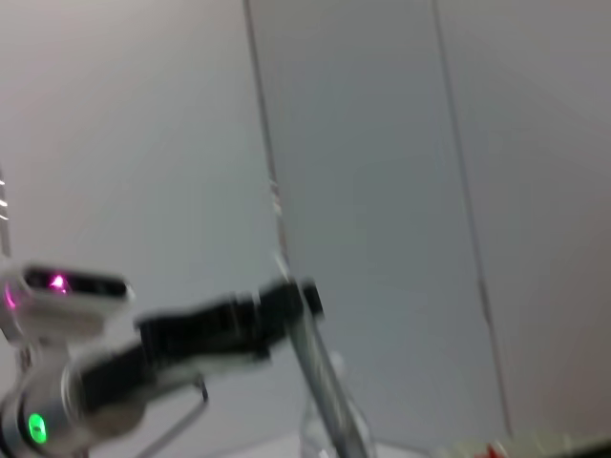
Does the point at (483, 249) sit beyond the 250 mm mark from the camera? -> Yep
For this image, determine the depth of the point at (548, 435). [millimeters] No need to be exact. Number only. -> 557
please estimate depth for the point at (1, 361)
[millimeters] No need to be exact. Number only. -> 741
Report the depth value at the point at (430, 295). [millimeters] No need to be exact. Number only. -> 683
What's the depth of the point at (410, 354) in this frame in millimeters? No need to be exact. Number only. -> 723
How far is the point at (334, 122) from where the picture was taken in millimeters? No need to be exact. Number only. -> 801
Say how far the point at (334, 122) is from the point at (548, 435). [millimeters] No need to be exact. Number only. -> 465
Is the point at (79, 202) less than 500 mm out from the lens? -> Nope
